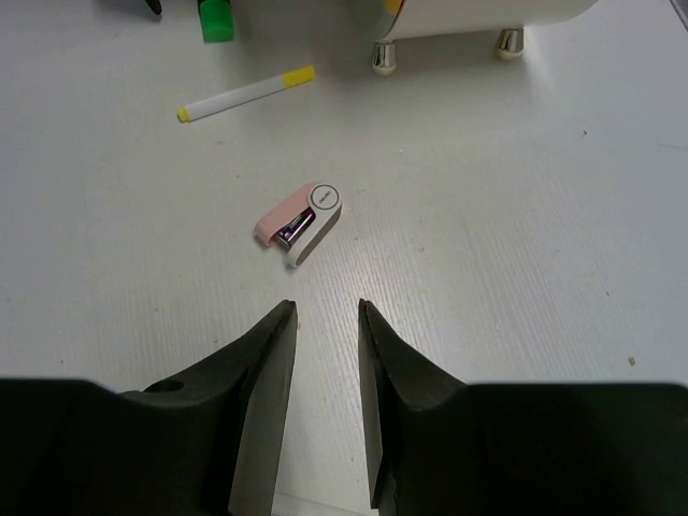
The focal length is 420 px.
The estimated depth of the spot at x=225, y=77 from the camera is 36.9 cm.
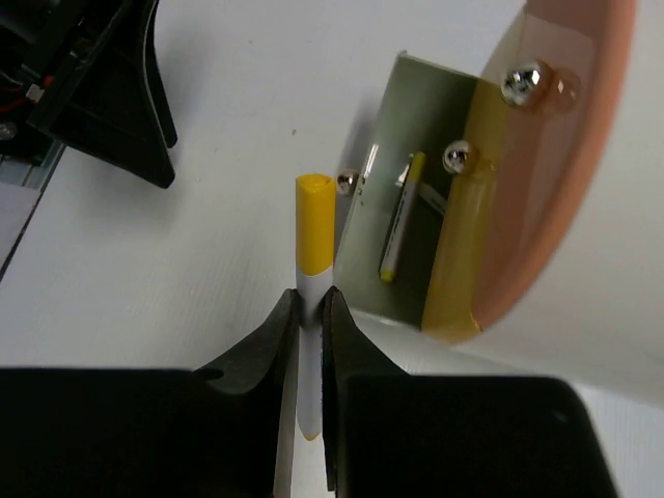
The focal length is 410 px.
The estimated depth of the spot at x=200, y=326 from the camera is 35.1 cm.
